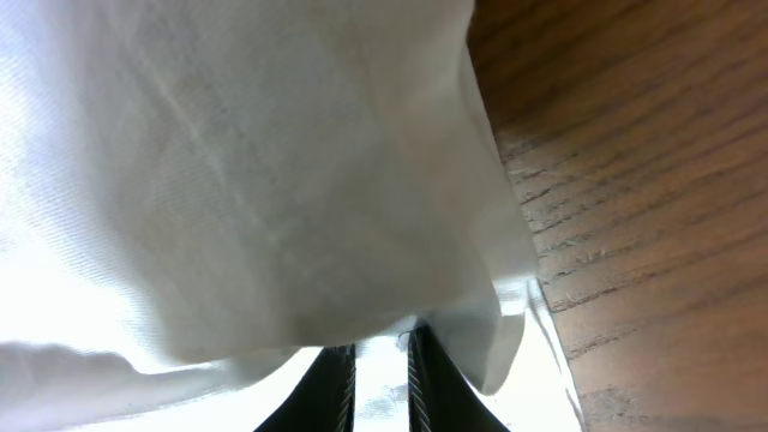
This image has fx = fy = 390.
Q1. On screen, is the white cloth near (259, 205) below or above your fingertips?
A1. above

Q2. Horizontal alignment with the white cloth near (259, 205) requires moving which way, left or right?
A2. left

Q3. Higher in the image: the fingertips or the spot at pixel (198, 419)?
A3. the fingertips

